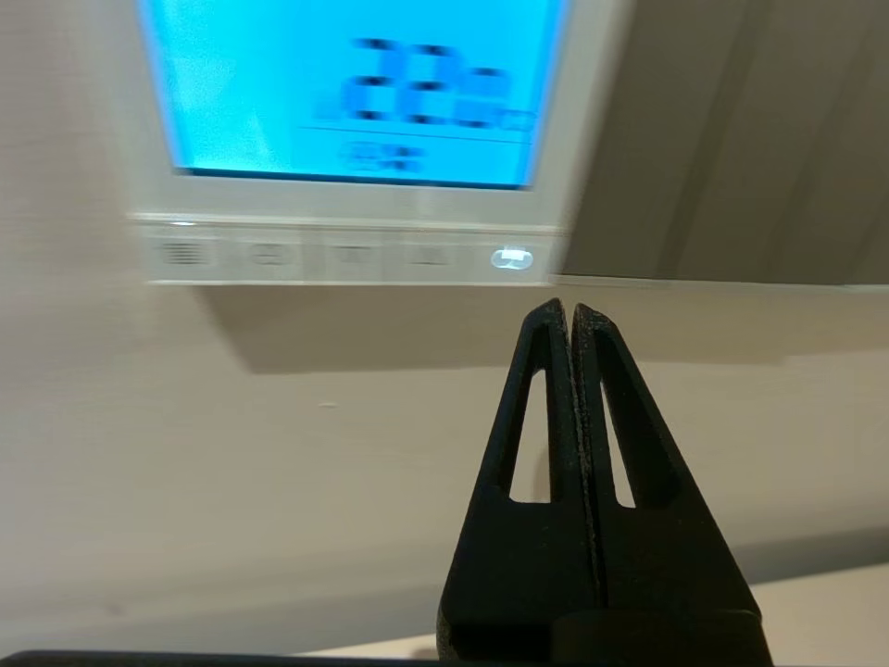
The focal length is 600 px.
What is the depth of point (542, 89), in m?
0.116
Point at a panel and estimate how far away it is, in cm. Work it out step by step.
Location: (352, 198)
Endpoints: (121, 143), (590, 143)
Size in the image = 590 − 121 = 469 px
True size ≈ 8.8 cm
Depth = focal length × true size / size in the image = 600 × 8.8 / 469 = 11.3 cm
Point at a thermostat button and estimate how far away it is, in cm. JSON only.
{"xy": [511, 257], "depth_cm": 14.0}
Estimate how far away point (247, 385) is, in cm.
17.0
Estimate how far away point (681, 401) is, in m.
0.220
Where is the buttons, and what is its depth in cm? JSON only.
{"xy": [296, 255], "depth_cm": 12.7}
